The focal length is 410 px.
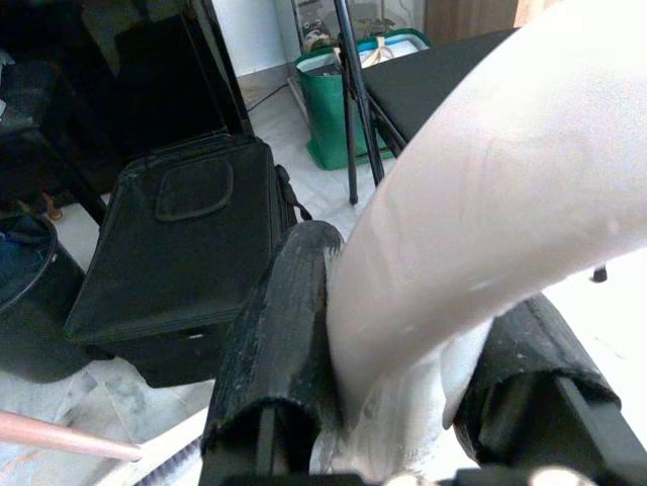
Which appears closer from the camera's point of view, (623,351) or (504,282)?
(504,282)

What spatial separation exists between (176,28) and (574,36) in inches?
41.46

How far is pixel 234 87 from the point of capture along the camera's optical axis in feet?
3.458

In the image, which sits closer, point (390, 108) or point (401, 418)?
point (401, 418)

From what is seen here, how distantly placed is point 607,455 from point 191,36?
1.077m

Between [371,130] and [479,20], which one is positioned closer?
[371,130]

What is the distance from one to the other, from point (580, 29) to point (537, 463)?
0.224ft

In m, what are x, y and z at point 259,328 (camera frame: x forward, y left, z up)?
(0.062, 0.010, -0.014)

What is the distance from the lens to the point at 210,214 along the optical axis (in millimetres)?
811

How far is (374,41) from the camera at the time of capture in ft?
3.696

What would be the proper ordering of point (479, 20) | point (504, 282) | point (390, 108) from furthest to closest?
point (479, 20) > point (390, 108) > point (504, 282)

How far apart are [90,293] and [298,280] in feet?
2.570

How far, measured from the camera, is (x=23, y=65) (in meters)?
0.832

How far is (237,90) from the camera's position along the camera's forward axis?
1065mm

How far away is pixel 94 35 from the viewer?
0.902 m

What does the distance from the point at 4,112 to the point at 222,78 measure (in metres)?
0.468

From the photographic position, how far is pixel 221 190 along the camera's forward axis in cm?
85.2

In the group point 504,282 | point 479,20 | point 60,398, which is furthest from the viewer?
point 479,20

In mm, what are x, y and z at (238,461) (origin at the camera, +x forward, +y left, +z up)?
(61, 13, -34)

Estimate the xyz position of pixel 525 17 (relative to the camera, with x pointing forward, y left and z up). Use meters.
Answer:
(1.011, -0.498, 0.543)

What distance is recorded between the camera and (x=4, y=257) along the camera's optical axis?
789 millimetres

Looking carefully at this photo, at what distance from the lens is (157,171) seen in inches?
37.20

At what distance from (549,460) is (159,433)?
89.0cm
